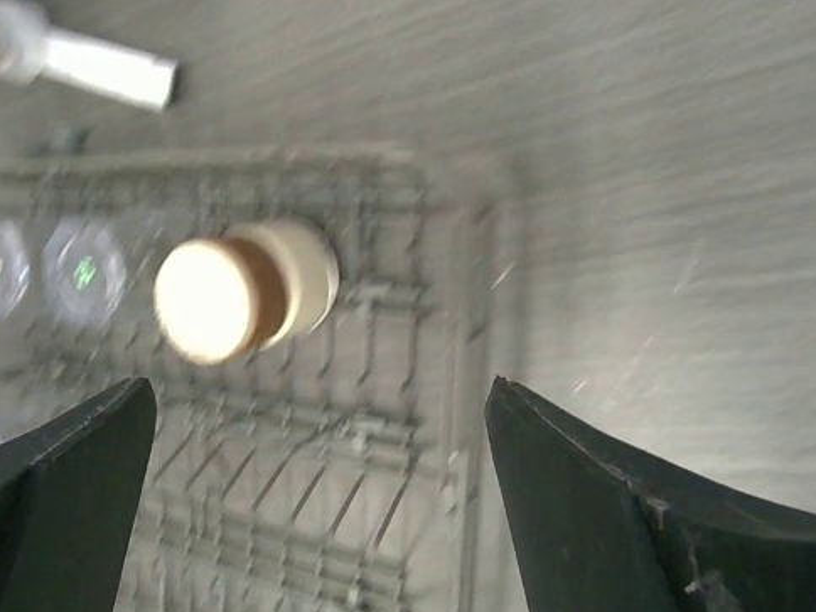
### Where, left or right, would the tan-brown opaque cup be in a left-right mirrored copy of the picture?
right

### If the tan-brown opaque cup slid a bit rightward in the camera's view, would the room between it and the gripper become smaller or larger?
smaller

